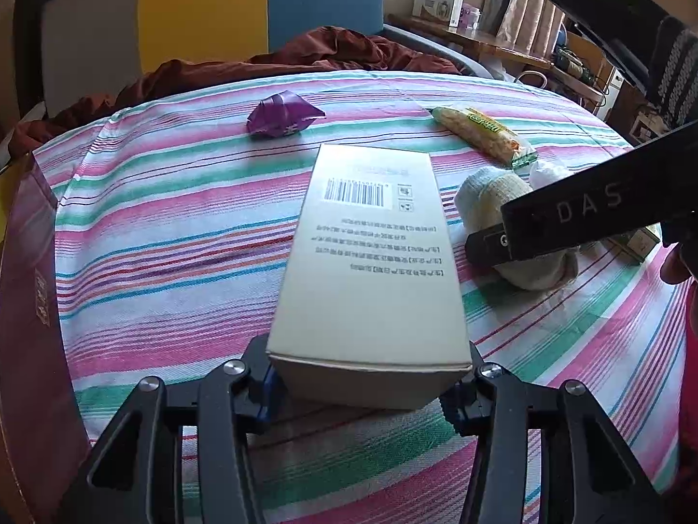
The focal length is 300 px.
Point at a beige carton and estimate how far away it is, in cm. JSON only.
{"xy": [369, 324], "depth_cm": 7.3}
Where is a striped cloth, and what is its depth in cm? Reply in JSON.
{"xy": [179, 213], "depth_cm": 15.3}
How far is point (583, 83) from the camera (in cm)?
110.1
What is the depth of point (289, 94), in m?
0.21
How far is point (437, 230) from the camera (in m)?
0.10
